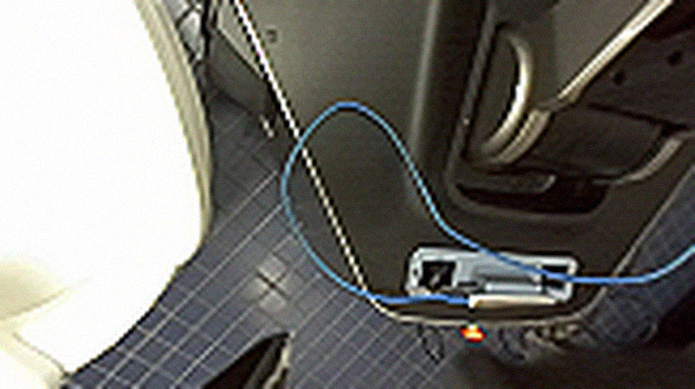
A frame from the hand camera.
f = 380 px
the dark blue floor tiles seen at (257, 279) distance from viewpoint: 720 mm
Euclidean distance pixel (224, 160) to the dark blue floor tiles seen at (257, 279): 235 mm
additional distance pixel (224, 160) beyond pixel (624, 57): 393 mm
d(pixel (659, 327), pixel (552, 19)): 1221 mm
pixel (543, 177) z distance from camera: 477 mm
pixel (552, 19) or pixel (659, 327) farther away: pixel (659, 327)
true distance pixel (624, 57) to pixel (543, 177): 240 mm
